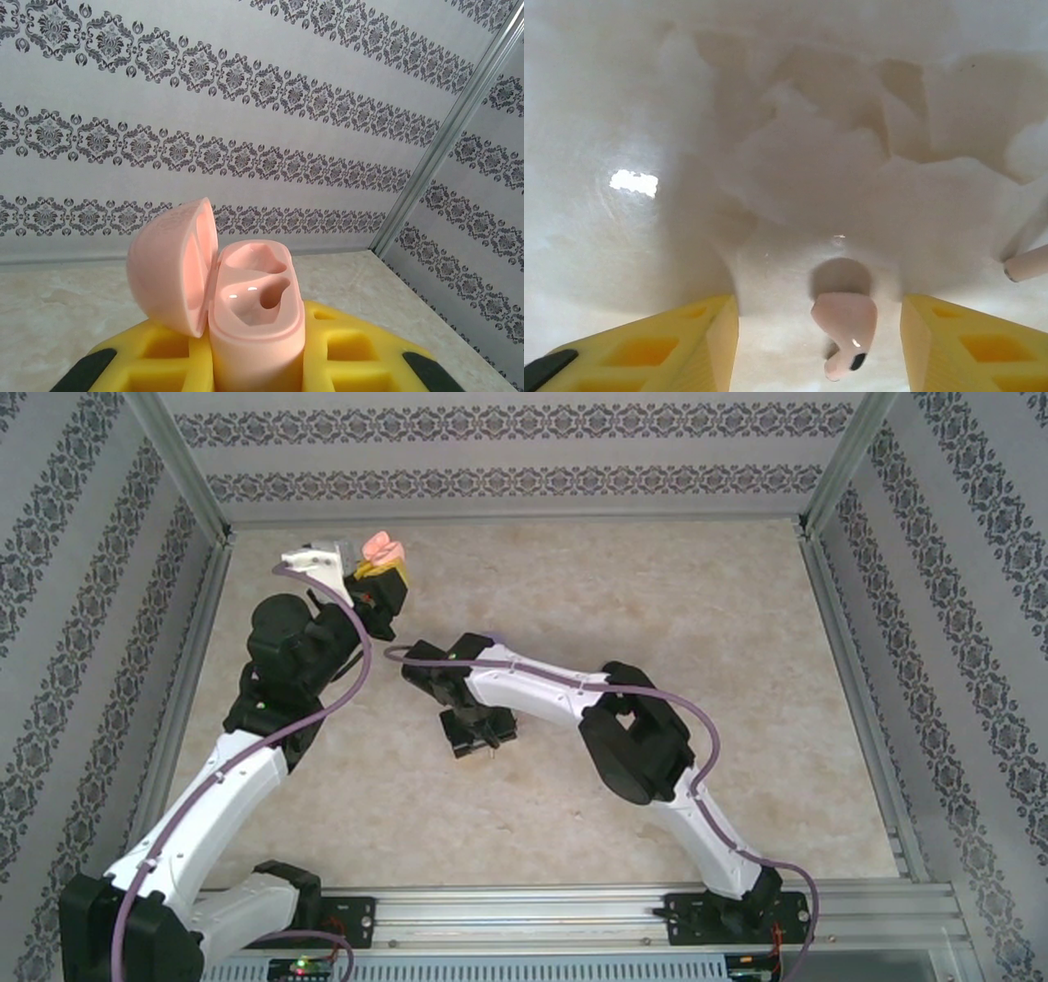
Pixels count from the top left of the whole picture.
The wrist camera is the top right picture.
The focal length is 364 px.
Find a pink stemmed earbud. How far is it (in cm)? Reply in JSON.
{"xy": [846, 328], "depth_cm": 9.1}
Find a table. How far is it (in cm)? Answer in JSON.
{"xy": [799, 87], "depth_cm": 7.3}
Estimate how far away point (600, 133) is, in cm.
7.4
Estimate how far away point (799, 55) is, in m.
0.071
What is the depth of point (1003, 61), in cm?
7.4
